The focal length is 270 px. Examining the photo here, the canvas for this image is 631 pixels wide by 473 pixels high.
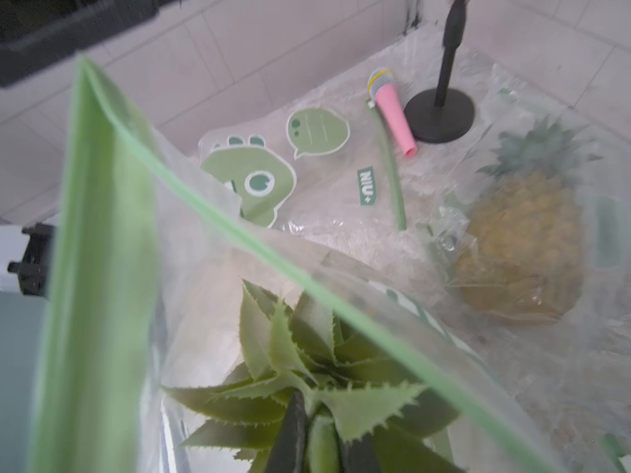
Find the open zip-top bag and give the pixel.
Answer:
(108, 245)

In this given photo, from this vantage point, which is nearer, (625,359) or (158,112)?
(625,359)

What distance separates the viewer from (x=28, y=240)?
31.6 centimetres

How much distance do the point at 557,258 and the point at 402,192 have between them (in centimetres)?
22.8

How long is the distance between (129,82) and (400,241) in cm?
57.5

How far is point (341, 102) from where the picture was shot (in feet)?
1.824

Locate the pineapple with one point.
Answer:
[303,369]

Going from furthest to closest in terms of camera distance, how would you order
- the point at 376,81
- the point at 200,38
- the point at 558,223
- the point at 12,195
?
the point at 12,195, the point at 200,38, the point at 376,81, the point at 558,223

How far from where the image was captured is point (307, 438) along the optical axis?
2.58 inches

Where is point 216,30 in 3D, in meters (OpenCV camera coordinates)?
(-0.191, -0.370, 0.537)

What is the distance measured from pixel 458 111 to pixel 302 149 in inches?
10.67

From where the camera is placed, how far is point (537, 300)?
0.219 metres

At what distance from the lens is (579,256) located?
0.760 feet

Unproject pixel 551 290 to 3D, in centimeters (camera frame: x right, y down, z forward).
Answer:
(20.1, 4.3, 22.0)

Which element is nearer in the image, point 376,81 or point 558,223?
point 558,223

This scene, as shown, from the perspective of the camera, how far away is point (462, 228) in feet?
0.872

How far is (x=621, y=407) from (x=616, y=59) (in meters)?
0.393

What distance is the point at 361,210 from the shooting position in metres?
0.427

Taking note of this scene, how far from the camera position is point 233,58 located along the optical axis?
57.9cm
